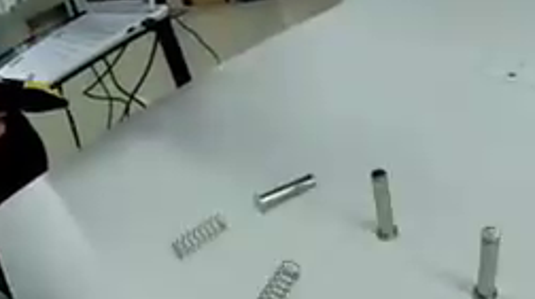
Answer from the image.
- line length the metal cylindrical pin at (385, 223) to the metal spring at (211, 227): 16.1 cm.
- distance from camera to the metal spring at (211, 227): 40.8 cm.
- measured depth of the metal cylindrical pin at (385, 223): 33.6 cm.
